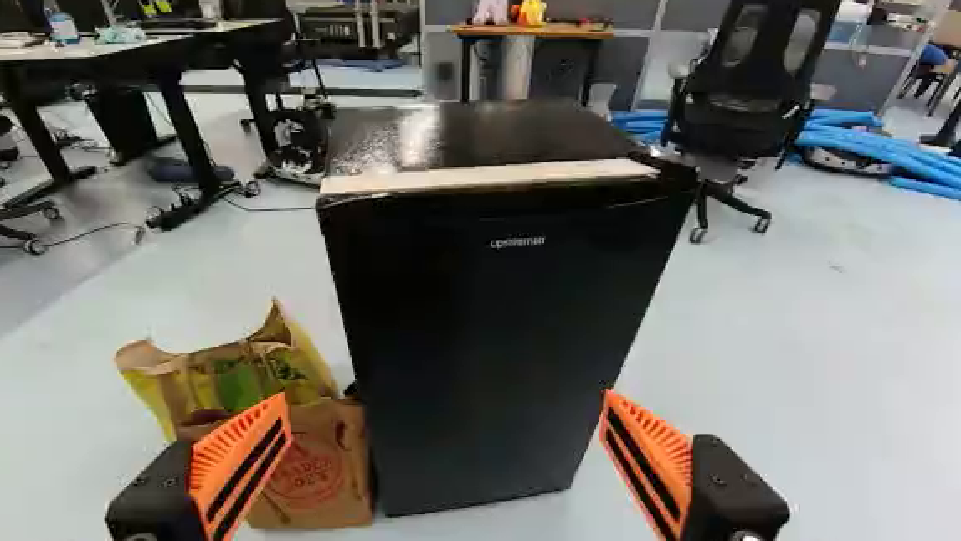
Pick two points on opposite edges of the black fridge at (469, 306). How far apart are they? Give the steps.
True span ≈ 44.6 cm
Endpoints: (341, 313), (652, 297)
Span in the image = √((652 − 341)² + (313 − 297)²) = 311 px
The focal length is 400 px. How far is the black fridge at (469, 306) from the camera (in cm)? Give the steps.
Depth = focal length × true span / span in the image = 400 × 44.6 / 311 = 57.4 cm
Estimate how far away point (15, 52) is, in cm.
145.9
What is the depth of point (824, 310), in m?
1.495
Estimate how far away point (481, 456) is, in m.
0.811
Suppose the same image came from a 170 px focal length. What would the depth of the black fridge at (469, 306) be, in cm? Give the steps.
Depth = focal length × true span / span in the image = 170 × 44.6 / 311 = 24.4 cm
